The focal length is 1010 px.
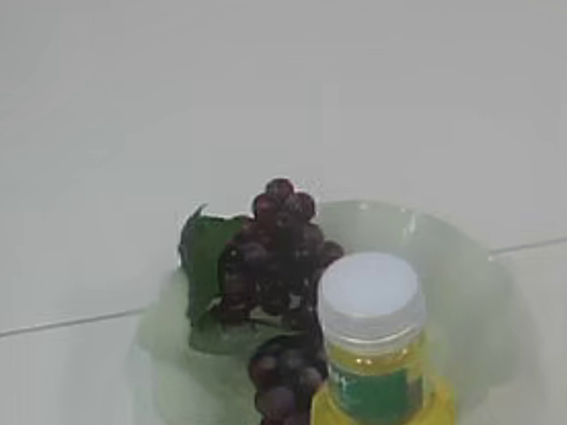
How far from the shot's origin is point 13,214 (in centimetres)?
77.8

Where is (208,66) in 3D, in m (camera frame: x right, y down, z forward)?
(-0.065, -0.128, 0.913)

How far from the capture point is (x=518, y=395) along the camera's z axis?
1.902 ft

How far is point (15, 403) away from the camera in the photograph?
628 mm

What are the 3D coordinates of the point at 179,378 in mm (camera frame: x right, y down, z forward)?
(-57, 92, 562)

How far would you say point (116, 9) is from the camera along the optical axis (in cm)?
101.7

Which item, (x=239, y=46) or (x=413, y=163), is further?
(x=239, y=46)

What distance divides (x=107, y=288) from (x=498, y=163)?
300mm

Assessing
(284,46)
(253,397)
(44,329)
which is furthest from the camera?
(284,46)

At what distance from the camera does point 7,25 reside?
1.009m

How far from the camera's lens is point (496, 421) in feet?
1.857

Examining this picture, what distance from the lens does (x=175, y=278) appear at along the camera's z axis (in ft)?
2.000

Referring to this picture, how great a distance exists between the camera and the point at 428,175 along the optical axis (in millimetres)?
757

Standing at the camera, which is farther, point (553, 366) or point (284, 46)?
point (284, 46)

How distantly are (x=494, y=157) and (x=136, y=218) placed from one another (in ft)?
0.892

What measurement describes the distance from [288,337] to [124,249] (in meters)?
0.197

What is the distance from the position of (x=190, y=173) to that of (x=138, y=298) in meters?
0.139

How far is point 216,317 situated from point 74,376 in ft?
0.364

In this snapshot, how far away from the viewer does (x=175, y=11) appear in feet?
3.283

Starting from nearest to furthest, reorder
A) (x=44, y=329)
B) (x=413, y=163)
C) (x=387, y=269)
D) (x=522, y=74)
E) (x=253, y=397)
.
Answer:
(x=387, y=269), (x=253, y=397), (x=44, y=329), (x=413, y=163), (x=522, y=74)

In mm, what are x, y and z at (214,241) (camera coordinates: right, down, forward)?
(-39, 16, 578)

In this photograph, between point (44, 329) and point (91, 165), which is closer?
point (44, 329)

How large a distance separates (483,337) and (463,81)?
33.4cm
